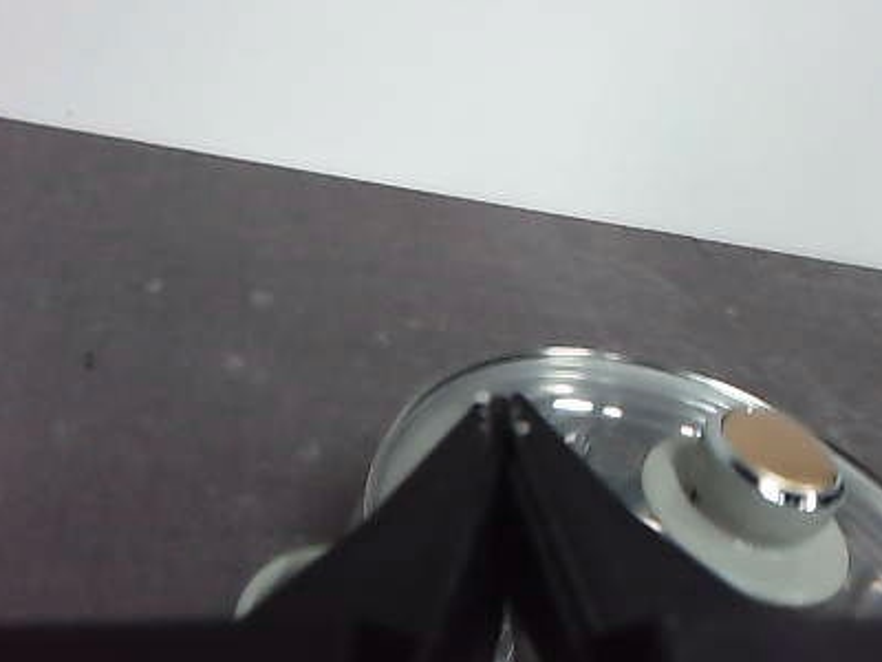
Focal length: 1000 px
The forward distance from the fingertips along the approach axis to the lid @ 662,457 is 16.9 cm.
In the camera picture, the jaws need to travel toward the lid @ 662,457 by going down.
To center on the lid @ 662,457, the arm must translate right.
